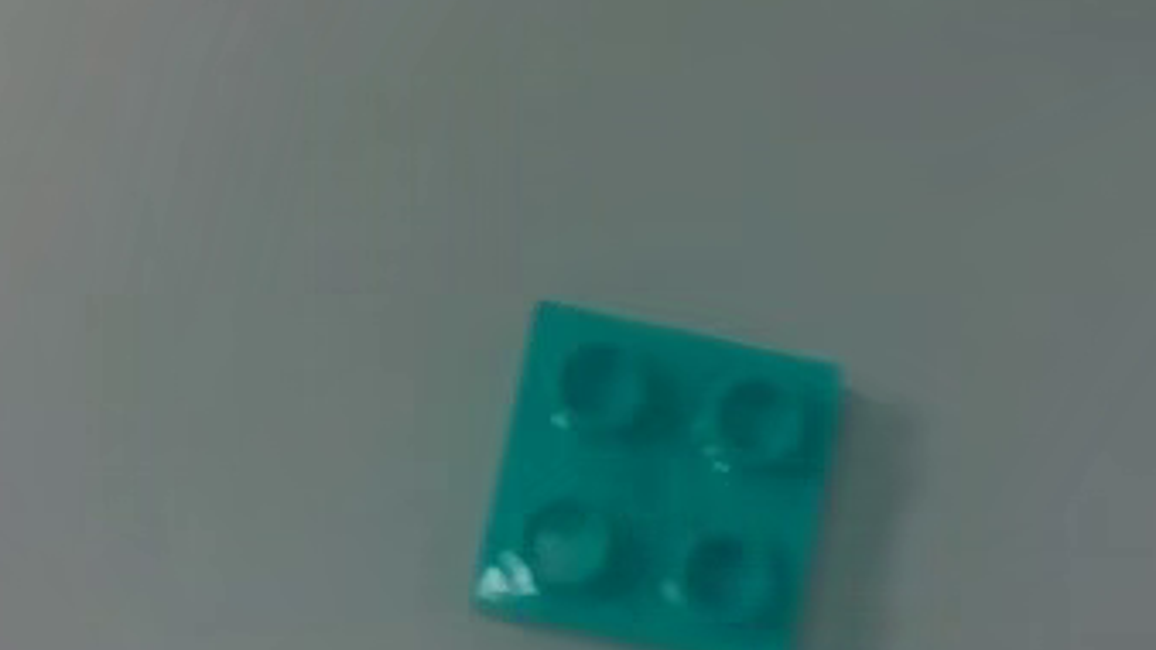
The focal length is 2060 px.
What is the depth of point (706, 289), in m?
0.219
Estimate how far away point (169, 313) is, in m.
0.218
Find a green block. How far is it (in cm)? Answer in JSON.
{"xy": [665, 466], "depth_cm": 20.8}
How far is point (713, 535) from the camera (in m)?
0.205
